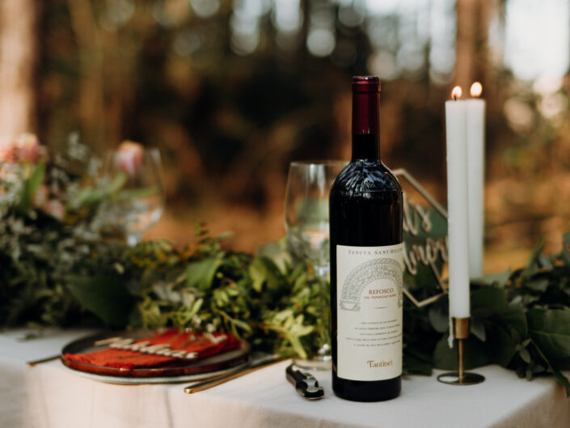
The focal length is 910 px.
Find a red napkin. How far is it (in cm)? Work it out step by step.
Location: (160, 361)
Edge pixels: (66, 358), (238, 340)
Apparent size = √((238 − 66)² + (358 − 340)²) = 173 px
Real size ≈ 18.8 cm
Distance from the camera = focal length × real size / apparent size = 910 × 18.8 / 173 = 98.9 cm
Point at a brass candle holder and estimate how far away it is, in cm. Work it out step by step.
Location: (461, 371)
Edge pixels: (460, 318), (460, 384)
Apparent size = 384 − 318 = 66 px
Real size ≈ 6.8 cm
Distance from the camera = focal length × real size / apparent size = 910 × 6.8 / 66 = 93.8 cm
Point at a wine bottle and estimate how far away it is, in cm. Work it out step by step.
Location: (365, 263)
Edge pixels: (365, 76), (368, 399)
Apparent size = √((368 − 365)² + (399 − 76)²) = 323 px
Real size ≈ 30.4 cm
Distance from the camera = focal length × real size / apparent size = 910 × 30.4 / 323 = 85.6 cm
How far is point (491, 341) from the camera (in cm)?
97.9
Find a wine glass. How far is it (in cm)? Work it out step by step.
Location: (312, 238)
Edge pixels: (309, 162), (320, 367)
Apparent size = √((320 − 309)² + (367 − 162)²) = 205 px
Real size ≈ 22.4 cm
Distance from the camera = focal length × real size / apparent size = 910 × 22.4 / 205 = 99.4 cm
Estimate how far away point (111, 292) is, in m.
1.136
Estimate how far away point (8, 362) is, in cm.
105.7
